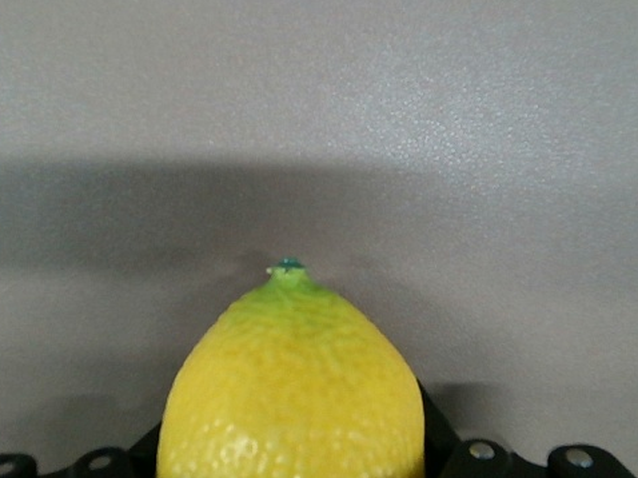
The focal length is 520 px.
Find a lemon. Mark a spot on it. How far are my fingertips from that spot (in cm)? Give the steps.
Where the fingertips would meet: pixel (312, 395), depth ≈ 16.4 cm
Lemon: pixel (294, 418), depth ≈ 9.3 cm
Forward = object depth − fingertip depth = 9.3 − 16.4 = -7.1 cm
Right of the fingertips ≈ 0.1 cm
Down from the fingertips ≈ -2.2 cm
Distance = √(forward² + right² + down²) = √((-7.1)² + 0.1² + (-2.2)²) = 7.4 cm
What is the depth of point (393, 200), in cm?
14.6
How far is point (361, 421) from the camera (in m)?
0.096
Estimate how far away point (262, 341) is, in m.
0.103
